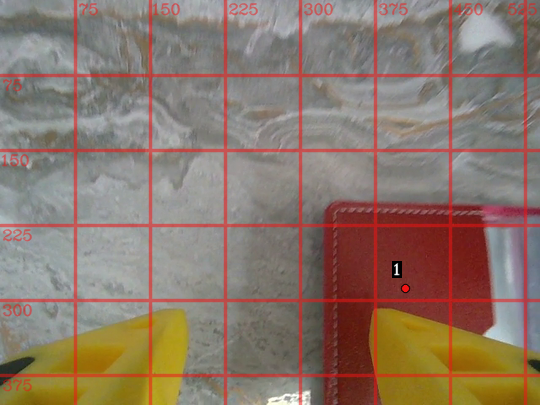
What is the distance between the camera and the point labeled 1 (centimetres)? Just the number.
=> 11.8
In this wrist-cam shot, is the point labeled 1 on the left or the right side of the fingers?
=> right
